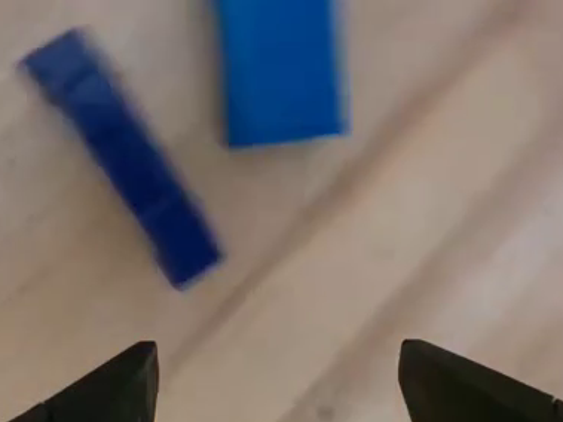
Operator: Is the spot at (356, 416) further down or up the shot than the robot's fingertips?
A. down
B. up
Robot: A
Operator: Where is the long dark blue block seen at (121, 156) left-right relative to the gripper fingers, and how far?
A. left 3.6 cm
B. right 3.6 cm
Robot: A
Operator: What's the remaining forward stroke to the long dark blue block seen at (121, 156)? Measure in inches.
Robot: 0.7 in.
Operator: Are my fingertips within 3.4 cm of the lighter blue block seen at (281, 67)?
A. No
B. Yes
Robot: A
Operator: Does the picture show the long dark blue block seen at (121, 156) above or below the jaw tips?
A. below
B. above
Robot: B
